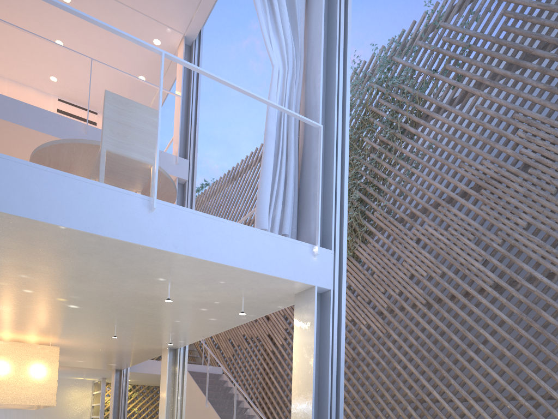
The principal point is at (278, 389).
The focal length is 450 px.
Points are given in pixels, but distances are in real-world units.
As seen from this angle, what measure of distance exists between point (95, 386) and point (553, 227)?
581 centimetres

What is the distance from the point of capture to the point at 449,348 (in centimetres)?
328

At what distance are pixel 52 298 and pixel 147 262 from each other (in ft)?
2.60

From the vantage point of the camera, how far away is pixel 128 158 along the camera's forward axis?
1.58 m

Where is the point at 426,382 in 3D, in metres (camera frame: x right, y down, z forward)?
(1.13, -0.06, 3.42)

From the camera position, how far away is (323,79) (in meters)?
1.96

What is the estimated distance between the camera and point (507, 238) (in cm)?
300

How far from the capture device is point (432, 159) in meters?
5.17

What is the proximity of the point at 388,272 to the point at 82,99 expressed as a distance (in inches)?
133

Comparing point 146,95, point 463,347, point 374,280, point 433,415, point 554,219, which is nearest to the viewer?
point 554,219

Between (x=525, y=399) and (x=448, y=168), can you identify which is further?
(x=448, y=168)

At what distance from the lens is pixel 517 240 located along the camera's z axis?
3017 millimetres

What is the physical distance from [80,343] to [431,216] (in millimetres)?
4034

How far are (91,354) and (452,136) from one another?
341 centimetres

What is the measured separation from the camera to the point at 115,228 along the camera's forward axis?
1394 millimetres

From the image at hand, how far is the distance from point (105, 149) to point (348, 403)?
9.88 ft

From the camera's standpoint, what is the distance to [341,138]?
194cm

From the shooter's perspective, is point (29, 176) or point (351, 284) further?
point (351, 284)

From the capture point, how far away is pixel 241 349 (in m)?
5.63

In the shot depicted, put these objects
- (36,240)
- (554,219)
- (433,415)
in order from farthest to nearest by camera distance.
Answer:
(433,415), (554,219), (36,240)

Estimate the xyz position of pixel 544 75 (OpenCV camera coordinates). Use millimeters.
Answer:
(1755, -2079, 2969)

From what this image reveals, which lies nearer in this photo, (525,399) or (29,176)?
(29,176)

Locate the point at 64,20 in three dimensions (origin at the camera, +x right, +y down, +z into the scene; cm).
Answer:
(-166, -286, 347)
